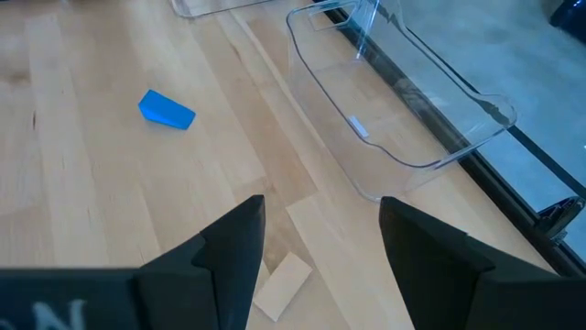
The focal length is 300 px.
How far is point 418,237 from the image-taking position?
0.08 m

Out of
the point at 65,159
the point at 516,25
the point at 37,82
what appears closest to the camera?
the point at 65,159

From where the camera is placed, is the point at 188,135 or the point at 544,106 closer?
the point at 188,135

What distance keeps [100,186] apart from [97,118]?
0.357ft

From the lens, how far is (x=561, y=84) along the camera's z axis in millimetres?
1973

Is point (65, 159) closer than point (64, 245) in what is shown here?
No

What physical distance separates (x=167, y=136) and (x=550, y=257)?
498 millimetres

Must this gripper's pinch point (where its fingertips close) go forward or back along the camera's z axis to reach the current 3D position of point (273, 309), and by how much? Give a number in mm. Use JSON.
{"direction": "forward", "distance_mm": 189}

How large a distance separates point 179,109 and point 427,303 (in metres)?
0.40

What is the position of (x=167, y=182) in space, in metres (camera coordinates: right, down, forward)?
(-0.152, 0.021, 0.360)

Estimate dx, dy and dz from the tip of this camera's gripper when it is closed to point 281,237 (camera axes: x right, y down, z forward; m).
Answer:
(-0.021, 0.064, 0.228)

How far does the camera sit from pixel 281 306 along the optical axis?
0.30m

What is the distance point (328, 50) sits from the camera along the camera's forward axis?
1.688ft

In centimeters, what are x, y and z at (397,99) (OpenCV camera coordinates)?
(17.0, -10.5, 46.7)

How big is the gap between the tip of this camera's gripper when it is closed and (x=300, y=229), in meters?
0.24

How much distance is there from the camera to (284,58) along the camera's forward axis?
49.5 centimetres

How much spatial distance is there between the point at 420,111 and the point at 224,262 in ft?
1.48

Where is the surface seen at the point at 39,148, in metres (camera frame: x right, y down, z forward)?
(-0.319, -0.022, 0.370)

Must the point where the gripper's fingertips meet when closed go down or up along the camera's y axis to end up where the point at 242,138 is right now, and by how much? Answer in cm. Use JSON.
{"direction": "up", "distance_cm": 5.5}

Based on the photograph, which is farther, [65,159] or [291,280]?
[65,159]

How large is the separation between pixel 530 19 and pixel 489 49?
0.62 meters

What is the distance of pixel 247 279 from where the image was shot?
3.49 inches

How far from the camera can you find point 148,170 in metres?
0.37

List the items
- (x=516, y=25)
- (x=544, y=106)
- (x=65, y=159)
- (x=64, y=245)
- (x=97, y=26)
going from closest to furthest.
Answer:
(x=64, y=245), (x=65, y=159), (x=97, y=26), (x=544, y=106), (x=516, y=25)

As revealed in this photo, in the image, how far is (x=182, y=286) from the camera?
0.169 ft

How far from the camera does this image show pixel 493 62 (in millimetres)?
2029

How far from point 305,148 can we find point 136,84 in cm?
27.1
